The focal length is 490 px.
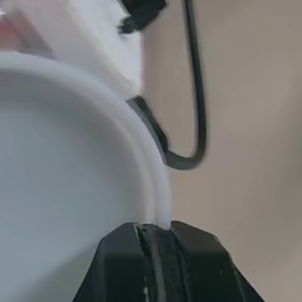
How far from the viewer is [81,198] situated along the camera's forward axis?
0.328ft

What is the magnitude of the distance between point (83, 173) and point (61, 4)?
2.11 inches

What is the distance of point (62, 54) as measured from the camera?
5.23 inches

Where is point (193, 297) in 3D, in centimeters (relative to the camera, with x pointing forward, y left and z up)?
(6.7, -0.6, -2.0)

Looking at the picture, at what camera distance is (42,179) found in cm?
9.8

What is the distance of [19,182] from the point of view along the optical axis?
9.7 centimetres

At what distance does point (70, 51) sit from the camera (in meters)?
0.13

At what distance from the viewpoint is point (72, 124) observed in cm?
9.6

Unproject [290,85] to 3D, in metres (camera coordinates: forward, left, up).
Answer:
(0.344, -0.094, 0.044)

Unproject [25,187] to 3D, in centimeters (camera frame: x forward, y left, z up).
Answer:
(9.8, 2.6, -0.7)

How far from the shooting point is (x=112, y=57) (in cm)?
13.6

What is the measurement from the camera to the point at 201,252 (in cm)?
7.6

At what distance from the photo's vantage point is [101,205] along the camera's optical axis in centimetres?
10.0
